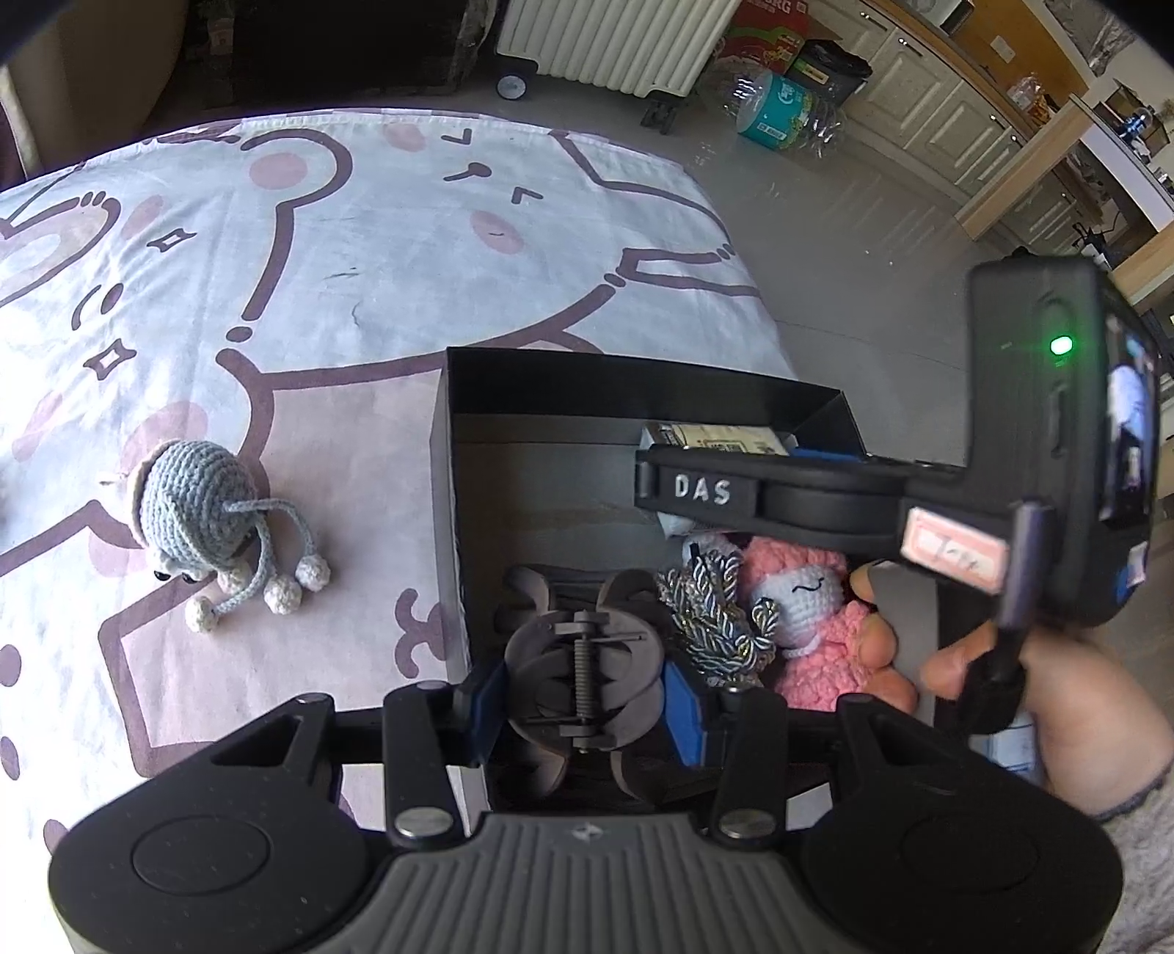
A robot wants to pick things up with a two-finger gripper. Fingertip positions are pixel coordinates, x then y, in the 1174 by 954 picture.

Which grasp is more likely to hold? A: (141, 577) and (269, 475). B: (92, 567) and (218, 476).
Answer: A

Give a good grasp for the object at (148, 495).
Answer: [[143, 589], [285, 479]]

